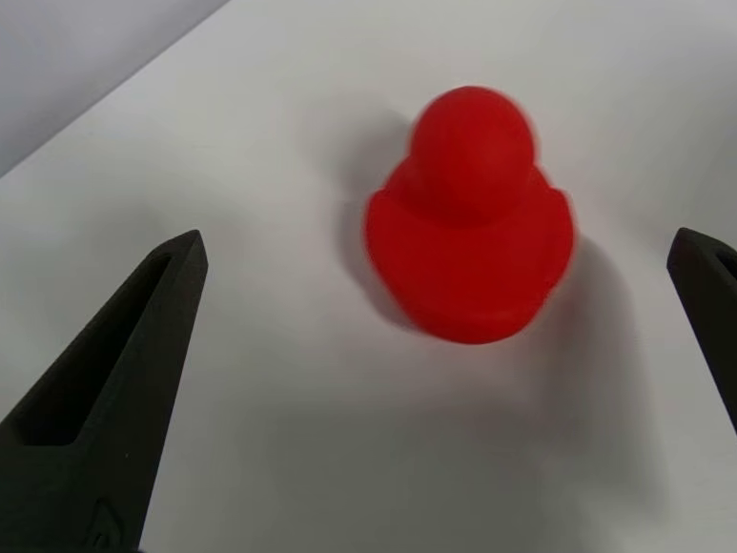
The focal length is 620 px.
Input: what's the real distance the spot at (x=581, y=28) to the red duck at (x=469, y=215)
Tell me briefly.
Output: Looks like 89 mm.
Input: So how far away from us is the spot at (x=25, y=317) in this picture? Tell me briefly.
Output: Its depth is about 162 mm.
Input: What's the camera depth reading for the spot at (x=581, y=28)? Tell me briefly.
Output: 180 mm.
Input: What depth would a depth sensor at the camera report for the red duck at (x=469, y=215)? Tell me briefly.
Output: Somewhere near 130 mm.
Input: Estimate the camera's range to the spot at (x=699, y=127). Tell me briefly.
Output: Looks like 162 mm.
